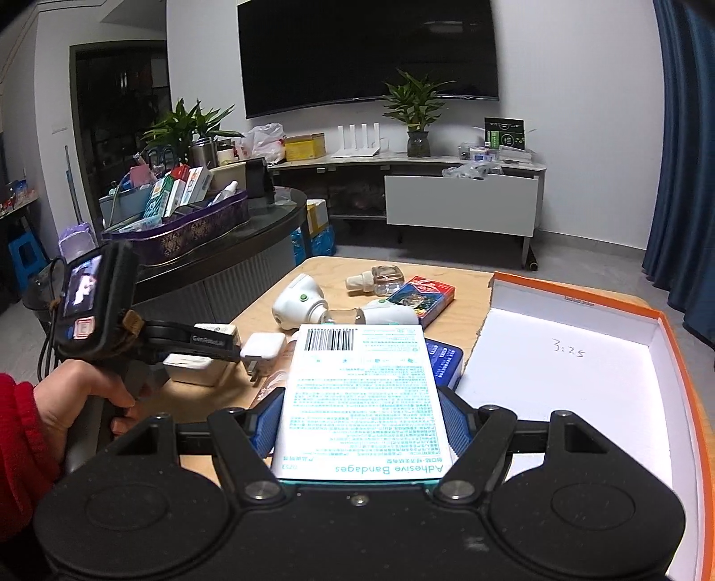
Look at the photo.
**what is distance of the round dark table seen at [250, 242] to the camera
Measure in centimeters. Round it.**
52 centimeters

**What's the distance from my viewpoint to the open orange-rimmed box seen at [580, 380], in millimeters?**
270 millimeters

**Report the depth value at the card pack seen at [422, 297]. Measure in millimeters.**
390 millimeters

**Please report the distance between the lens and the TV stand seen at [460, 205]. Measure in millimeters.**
1196 millimeters

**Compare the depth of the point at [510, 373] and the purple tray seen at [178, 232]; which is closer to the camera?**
The point at [510, 373]

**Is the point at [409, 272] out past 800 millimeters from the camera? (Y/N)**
N

